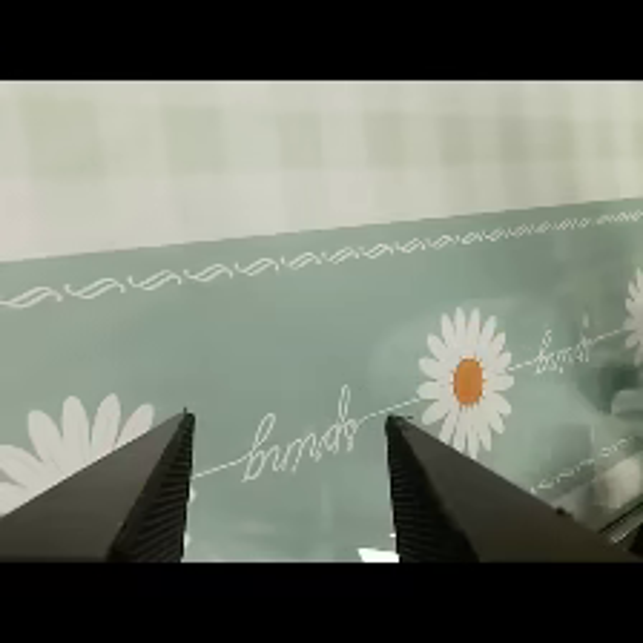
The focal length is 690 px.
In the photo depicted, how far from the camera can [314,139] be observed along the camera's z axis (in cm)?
44.3

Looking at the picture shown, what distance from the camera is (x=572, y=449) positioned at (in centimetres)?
63.0

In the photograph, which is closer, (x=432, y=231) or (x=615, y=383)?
(x=432, y=231)

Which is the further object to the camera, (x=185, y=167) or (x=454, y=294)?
(x=454, y=294)

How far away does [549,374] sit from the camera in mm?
607

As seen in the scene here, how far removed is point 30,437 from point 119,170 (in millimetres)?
143

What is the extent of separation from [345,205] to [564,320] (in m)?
0.273

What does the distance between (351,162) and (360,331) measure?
0.114 metres

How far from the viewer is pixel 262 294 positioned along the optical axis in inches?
16.45

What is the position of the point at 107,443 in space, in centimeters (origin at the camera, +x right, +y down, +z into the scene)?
(-9.9, 5.7, 35.7)

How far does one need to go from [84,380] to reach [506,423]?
1.176 ft

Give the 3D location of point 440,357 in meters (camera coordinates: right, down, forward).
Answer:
(0.106, 0.019, 0.518)

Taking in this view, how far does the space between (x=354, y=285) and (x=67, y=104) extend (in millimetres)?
211

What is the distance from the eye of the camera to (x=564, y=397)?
0.621 m

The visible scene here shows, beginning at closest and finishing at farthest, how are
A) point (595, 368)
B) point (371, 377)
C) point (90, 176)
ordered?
point (90, 176)
point (371, 377)
point (595, 368)

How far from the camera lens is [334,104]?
454mm

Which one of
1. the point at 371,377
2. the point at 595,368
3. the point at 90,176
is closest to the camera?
the point at 90,176

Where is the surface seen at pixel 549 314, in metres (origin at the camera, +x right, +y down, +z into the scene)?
(0.220, -0.016, 0.607)

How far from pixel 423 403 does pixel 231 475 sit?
0.169 metres

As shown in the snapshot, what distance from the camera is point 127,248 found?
0.365 meters

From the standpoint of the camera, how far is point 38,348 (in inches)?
13.22

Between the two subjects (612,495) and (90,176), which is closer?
(90,176)

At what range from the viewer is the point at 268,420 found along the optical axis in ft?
1.378
